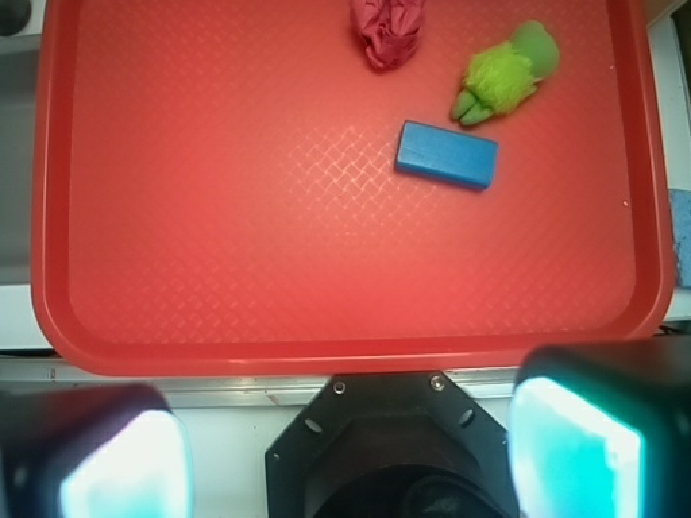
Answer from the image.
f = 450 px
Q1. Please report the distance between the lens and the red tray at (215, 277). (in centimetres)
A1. 28.7

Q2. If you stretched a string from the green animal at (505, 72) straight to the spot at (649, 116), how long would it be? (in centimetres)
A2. 10.6

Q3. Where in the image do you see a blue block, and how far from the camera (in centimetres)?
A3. (446, 154), 27.6 cm

